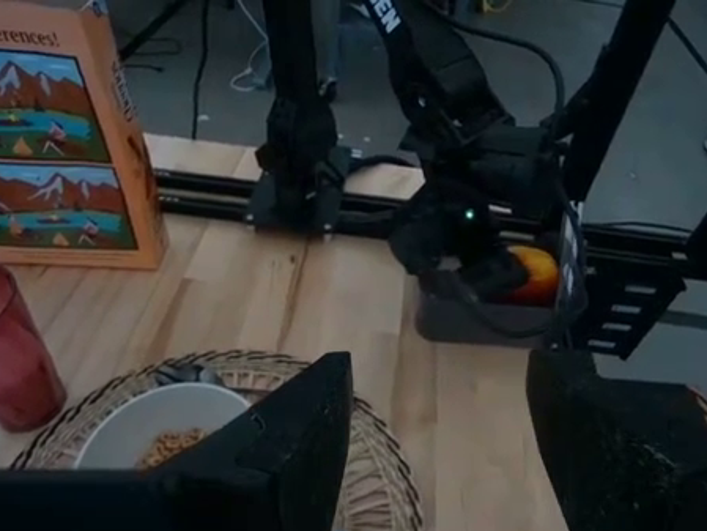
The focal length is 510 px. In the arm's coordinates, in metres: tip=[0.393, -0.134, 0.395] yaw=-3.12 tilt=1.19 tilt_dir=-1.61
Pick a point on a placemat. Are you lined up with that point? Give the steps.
Placemat: at (378, 517)
Going straight down, the gripper lands: below the image
Gap right in the image ≈ 0.027 m
Gap up in the image ≈ 0.138 m
Image right, in the arm's axes = (cos(yaw), sin(yaw)) = (cos(-3.12), sin(-3.12)) = (-1.000, -0.022)
Image up, in the arm's axes = (-sin(yaw), cos(yaw)) = (0.022, -1.000)
Move = gap right · image right + gap up · image up = 0.027 · (-1.000, -0.022) + 0.138 · (0.022, -1.000) = (-0.024, -0.139) m
Target = tip + move = (0.393, -0.134) + (-0.024, -0.139) = (0.369, -0.273) m
Length of the move = √((-0.024)² + (-0.139)²) = 0.141 m
Lined up (within 0.02 m)? 0.141 ≥ 0.02, so no
